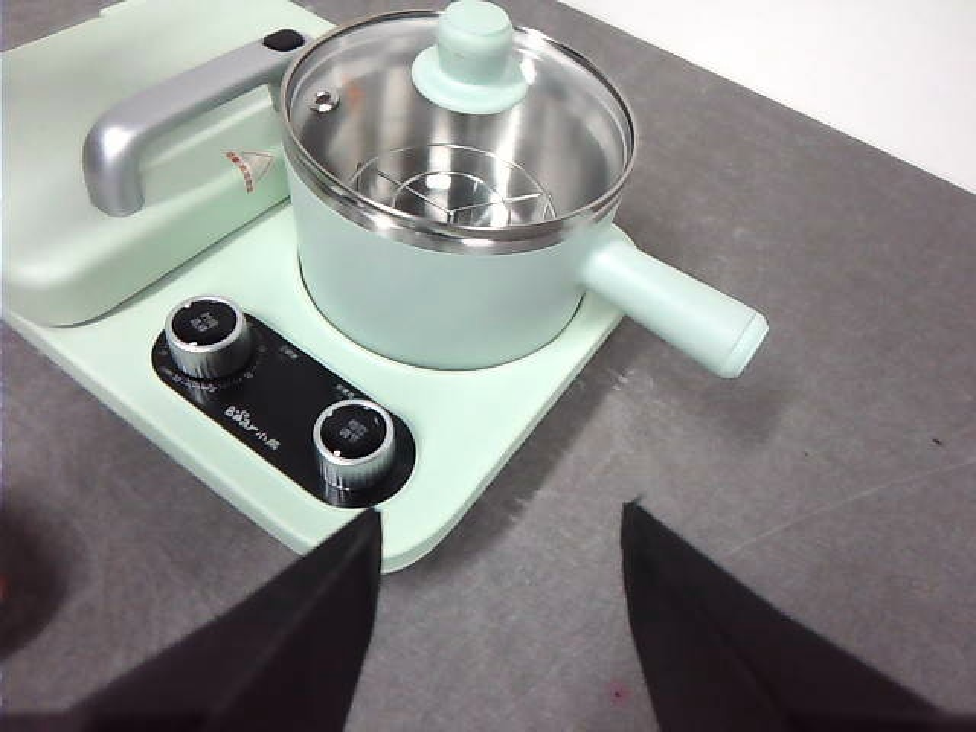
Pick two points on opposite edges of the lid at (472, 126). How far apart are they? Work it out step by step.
Actual span ≈ 15.4 cm
Opposite edges: (287, 126), (633, 126)
Span in the image = 633 − 287 = 346 px
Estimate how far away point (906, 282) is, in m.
0.505
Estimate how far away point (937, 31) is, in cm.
53.4
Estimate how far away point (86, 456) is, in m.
0.335
